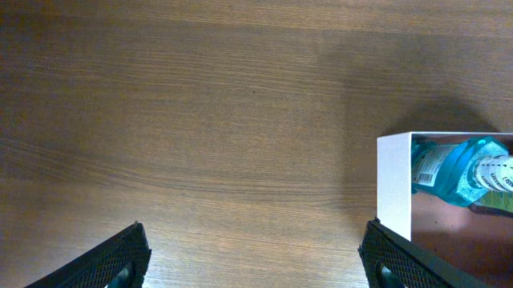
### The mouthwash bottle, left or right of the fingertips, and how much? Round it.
Roughly 21 cm right for the mouthwash bottle.

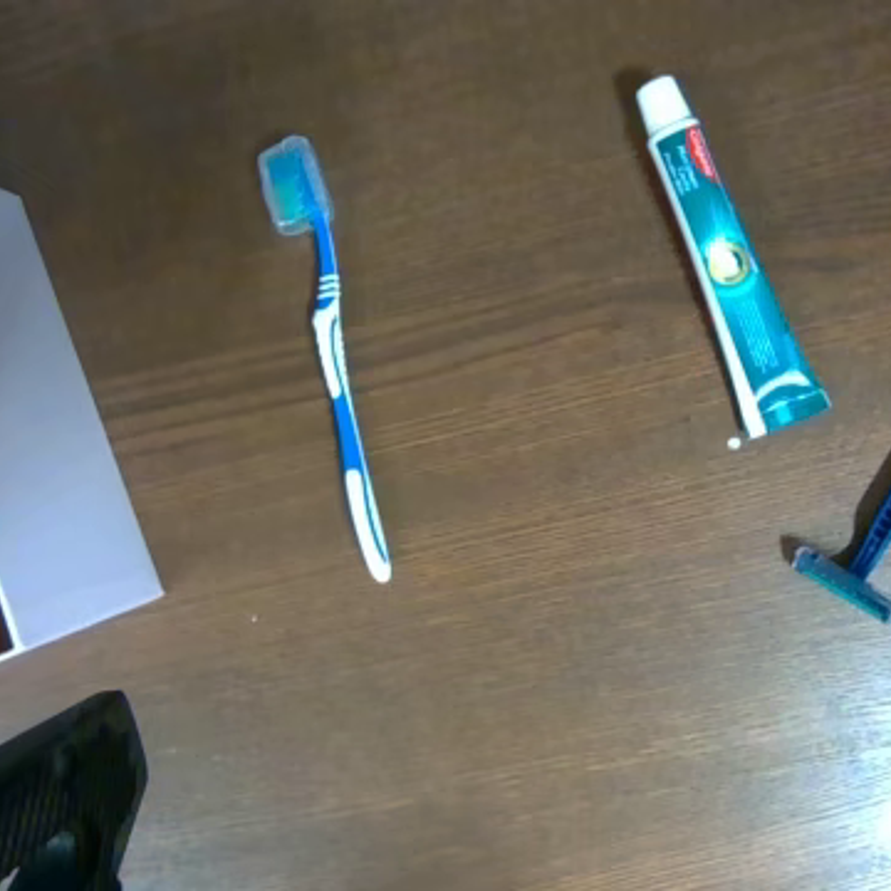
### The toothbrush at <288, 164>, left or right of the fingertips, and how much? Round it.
Roughly 10 cm left for the toothbrush at <288, 164>.

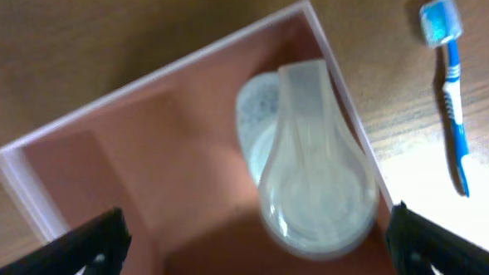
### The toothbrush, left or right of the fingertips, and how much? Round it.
Roughly 15 cm right for the toothbrush.

